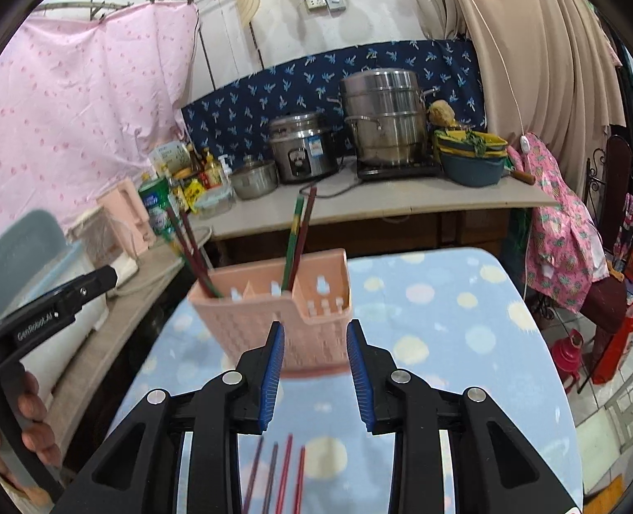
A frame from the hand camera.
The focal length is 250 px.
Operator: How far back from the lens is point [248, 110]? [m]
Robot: 1.043
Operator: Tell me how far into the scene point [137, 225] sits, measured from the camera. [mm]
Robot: 668
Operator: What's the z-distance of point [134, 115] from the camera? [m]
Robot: 0.770
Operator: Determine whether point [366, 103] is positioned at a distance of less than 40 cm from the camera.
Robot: No.
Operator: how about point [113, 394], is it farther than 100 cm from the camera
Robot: No.
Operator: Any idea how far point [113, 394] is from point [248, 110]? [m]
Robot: 1.269
